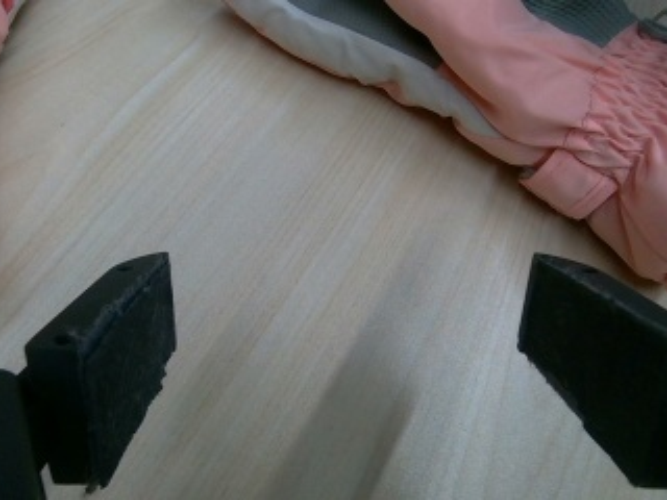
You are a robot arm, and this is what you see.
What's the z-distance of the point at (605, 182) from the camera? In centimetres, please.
It's 14.0 cm away.
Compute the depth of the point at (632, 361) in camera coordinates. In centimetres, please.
The point at (632, 361) sits about 7.2 cm away.
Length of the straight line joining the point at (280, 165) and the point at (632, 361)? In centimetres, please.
11.2 cm
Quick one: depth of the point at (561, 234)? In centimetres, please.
The depth is 16.2 cm.
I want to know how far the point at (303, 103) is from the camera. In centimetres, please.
The point at (303, 103) sits about 16.5 cm away.
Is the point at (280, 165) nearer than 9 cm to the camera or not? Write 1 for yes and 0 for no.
0
